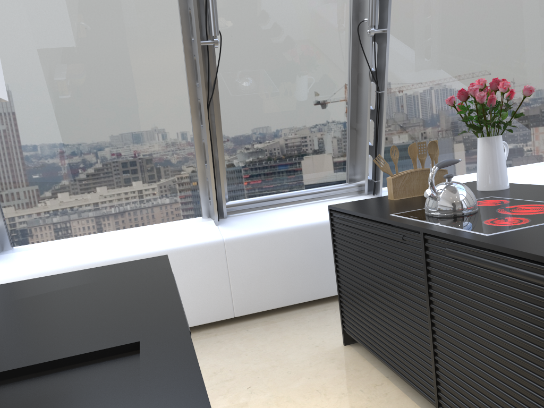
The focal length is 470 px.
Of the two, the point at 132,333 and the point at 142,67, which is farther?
the point at 142,67

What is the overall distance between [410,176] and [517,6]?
2.34 meters

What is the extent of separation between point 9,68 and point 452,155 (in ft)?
11.7

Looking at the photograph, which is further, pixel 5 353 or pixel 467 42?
pixel 467 42

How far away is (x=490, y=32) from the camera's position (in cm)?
393

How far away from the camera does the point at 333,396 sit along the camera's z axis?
2292mm

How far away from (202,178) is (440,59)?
2.18 metres

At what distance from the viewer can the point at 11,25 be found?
2937mm

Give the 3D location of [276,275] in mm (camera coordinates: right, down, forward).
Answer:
(33, 526, 3442)

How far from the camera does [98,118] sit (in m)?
3.28

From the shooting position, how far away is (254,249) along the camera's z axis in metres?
3.38

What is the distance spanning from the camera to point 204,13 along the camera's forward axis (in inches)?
120

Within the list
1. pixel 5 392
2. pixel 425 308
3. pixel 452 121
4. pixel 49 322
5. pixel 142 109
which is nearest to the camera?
pixel 5 392

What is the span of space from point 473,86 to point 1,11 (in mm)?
2827

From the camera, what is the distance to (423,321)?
192 cm

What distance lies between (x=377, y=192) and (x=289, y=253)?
955 mm

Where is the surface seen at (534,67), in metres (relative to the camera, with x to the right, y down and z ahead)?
(2.33, -1.21, 4.19)

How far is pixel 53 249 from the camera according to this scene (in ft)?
10.7

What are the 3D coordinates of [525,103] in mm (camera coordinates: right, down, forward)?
(2315, -919, 4300)

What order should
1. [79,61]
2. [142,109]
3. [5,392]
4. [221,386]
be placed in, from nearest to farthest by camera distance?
[5,392] → [221,386] → [79,61] → [142,109]

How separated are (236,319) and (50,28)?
2339 millimetres

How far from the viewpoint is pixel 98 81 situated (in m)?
3.20

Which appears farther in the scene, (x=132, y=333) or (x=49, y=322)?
(x=49, y=322)
